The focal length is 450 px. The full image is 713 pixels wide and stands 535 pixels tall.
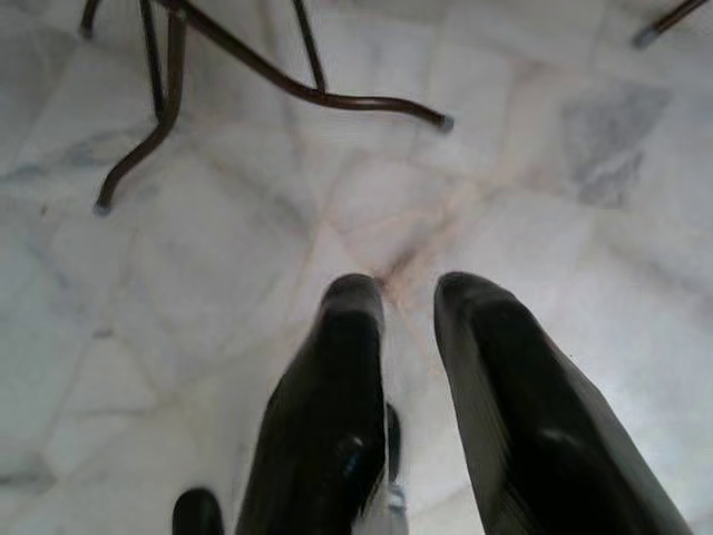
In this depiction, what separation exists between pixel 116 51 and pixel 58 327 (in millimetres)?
555

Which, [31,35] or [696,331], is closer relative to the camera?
[696,331]

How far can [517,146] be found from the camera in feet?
2.553

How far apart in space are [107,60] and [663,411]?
3.774ft

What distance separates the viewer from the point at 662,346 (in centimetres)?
65.0

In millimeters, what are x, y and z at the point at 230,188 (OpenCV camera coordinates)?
(-237, -136, 830)

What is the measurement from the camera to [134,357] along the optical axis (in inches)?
29.57

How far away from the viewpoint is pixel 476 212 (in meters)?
0.739

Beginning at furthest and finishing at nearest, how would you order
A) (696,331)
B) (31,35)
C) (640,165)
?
1. (31,35)
2. (640,165)
3. (696,331)

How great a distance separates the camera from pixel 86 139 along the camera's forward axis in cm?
87.8

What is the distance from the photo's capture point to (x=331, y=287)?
0.089 m

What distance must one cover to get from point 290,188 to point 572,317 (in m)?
0.506

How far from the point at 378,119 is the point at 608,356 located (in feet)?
1.769

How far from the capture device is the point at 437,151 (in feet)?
2.583

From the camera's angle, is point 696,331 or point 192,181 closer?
point 696,331

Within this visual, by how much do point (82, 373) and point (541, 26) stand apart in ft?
3.393

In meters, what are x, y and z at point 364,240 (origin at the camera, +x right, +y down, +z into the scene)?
(0.009, -0.038, 0.747)

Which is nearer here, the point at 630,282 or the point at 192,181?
the point at 630,282

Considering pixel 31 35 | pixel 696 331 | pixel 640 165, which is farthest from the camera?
pixel 31 35

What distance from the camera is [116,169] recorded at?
768mm

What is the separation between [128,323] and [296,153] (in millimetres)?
420

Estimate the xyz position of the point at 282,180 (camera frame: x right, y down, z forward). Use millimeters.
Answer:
(-138, -149, 814)

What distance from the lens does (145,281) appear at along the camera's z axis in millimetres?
800
